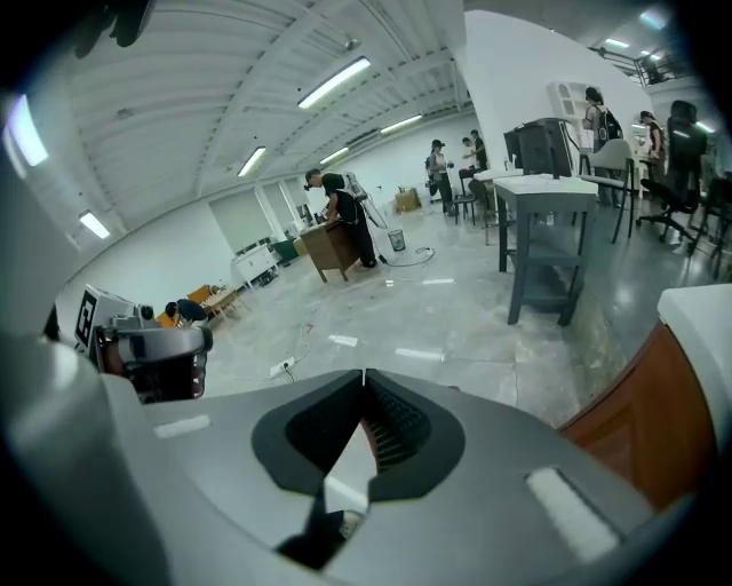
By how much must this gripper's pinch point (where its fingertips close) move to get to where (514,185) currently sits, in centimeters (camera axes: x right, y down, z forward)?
(79.5, -58.1, 56.7)

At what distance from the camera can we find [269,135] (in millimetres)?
2616

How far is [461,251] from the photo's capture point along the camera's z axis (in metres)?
1.91

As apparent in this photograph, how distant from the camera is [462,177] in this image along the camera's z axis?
2.90 m

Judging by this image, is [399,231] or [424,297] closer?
[424,297]

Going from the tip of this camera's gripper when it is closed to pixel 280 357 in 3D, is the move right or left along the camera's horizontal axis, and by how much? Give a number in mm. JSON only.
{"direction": "left", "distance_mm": 740}

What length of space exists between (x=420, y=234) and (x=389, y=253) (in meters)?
0.85

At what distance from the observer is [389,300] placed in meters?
1.58

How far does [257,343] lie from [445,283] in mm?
2036

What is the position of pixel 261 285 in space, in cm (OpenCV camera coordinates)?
(-250.5, 0.7, 378.5)

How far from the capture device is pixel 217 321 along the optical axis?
9.327 feet

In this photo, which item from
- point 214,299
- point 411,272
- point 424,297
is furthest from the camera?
point 214,299

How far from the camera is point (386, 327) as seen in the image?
1283mm

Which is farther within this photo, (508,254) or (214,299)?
(214,299)

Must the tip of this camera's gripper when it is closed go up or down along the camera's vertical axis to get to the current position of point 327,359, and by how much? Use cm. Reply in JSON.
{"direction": "down", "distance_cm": 49.4}

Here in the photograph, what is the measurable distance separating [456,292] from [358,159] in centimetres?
557.2

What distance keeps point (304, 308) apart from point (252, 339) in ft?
2.45

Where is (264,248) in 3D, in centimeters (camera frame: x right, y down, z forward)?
(-279.7, -100.8, 434.7)

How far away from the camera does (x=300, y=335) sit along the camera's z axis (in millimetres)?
1565

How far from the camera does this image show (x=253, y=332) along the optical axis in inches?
76.49

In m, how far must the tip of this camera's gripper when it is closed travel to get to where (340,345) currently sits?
1.26

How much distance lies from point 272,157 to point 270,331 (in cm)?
441.9

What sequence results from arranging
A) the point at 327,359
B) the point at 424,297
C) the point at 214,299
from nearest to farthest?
the point at 327,359
the point at 424,297
the point at 214,299

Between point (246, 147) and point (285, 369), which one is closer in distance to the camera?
point (285, 369)

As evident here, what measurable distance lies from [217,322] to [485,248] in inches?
181.43

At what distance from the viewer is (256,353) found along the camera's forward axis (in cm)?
152.9

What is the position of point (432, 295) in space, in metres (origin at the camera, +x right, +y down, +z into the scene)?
(0.572, 0.090, 1.416)
